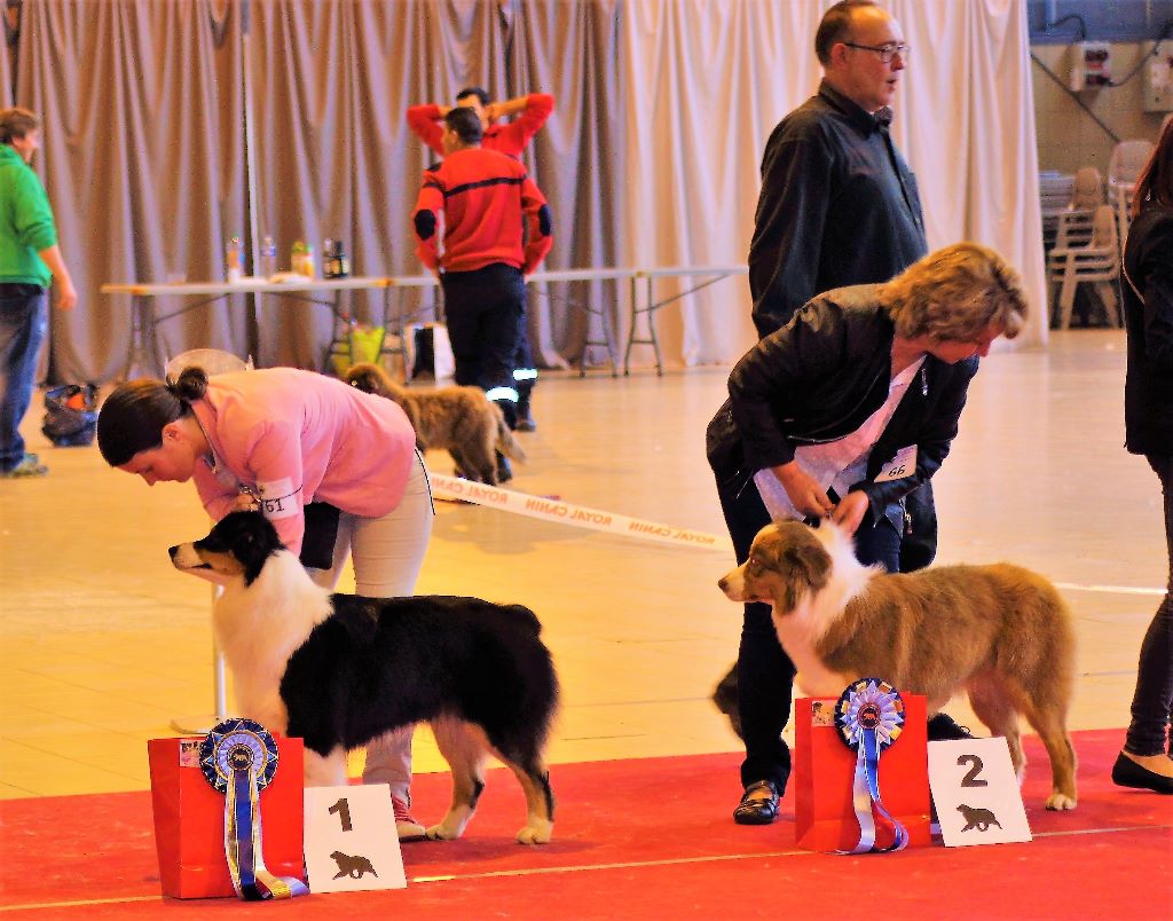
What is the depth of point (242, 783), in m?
5.978
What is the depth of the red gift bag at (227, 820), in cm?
603.3
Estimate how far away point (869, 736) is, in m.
6.428
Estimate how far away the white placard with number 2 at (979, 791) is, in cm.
663.1
